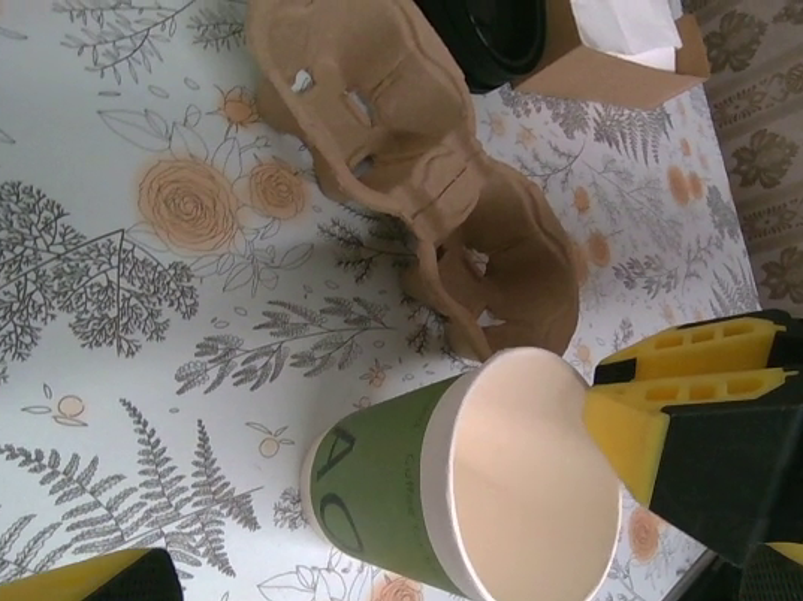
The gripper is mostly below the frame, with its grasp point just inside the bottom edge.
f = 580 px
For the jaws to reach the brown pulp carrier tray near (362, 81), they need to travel 0.047 m left, 0.071 m up and 0.257 m forward.
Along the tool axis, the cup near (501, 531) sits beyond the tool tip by 0.101 m.
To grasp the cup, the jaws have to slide right.
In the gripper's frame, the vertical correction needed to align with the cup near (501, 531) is 0.083 m down.
